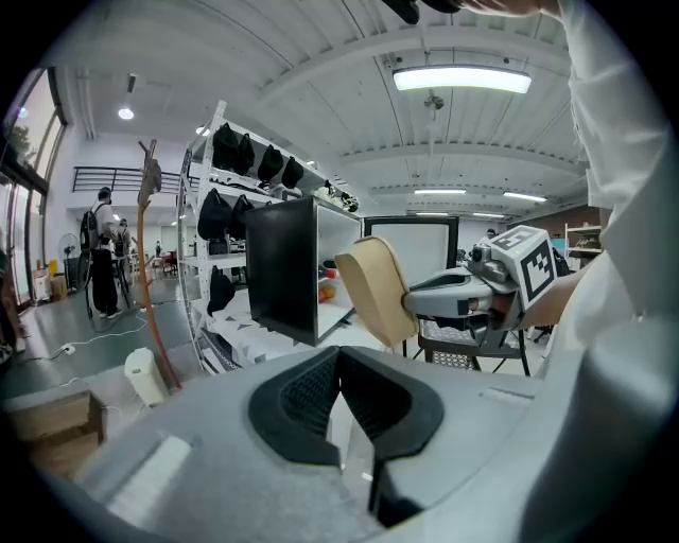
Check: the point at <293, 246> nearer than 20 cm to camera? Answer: no
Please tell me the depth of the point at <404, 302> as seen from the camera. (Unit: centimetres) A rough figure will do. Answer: 19 cm
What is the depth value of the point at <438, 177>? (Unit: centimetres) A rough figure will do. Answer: 338 cm
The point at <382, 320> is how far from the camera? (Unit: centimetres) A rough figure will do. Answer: 19 cm
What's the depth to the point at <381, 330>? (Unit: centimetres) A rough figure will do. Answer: 20 cm
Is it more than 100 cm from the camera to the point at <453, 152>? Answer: yes
